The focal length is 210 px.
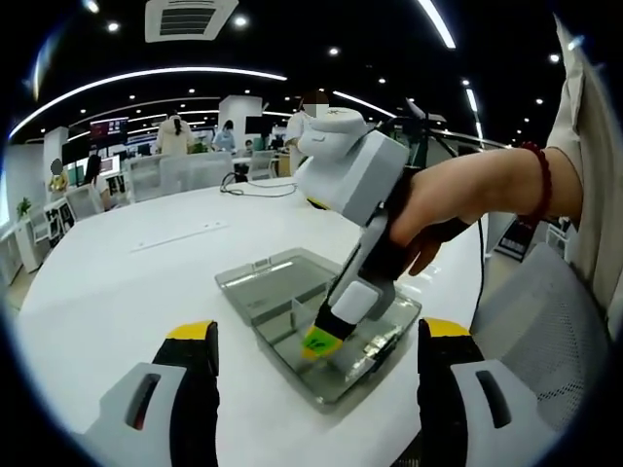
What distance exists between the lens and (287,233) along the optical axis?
0.501m

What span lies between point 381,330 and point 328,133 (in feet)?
0.763

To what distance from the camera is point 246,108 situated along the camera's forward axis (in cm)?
460.8

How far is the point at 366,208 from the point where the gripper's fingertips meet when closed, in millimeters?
78

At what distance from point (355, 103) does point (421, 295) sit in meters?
5.859

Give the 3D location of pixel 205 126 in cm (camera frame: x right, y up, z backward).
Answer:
(-331.8, 317.4, -491.6)

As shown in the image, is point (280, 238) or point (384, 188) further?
point (280, 238)

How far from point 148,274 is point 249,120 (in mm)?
4000

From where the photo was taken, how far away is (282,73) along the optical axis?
3581 millimetres

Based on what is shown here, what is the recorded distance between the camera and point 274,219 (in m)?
0.585

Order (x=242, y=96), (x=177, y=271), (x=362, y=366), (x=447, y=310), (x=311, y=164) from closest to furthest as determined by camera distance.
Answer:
(x=311, y=164)
(x=362, y=366)
(x=447, y=310)
(x=177, y=271)
(x=242, y=96)

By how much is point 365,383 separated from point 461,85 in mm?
5112

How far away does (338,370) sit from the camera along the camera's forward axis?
0.593 feet

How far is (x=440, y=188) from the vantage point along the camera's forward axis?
0.112 metres

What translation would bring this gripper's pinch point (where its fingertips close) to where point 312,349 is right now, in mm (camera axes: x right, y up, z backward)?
(-6, -37, -32)

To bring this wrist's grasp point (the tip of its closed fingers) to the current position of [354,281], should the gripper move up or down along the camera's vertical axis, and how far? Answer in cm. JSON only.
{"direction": "up", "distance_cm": 2.8}

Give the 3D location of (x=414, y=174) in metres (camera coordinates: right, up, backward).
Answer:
(0.073, 0.043, -0.136)

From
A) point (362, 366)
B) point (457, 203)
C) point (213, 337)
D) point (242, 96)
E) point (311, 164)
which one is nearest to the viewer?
point (213, 337)

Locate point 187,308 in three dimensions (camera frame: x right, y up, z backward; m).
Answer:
(-0.185, -0.110, -0.237)

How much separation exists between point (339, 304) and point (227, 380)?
0.151 metres

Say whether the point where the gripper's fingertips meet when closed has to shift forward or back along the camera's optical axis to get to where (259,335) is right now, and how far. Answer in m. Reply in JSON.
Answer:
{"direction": "forward", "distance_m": 0.057}

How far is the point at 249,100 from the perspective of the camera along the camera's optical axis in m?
4.576

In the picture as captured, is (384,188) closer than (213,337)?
No

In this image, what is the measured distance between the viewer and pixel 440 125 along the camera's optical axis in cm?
436.9

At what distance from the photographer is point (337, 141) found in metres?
0.115

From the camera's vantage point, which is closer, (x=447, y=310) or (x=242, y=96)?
(x=447, y=310)

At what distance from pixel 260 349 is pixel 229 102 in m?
5.905
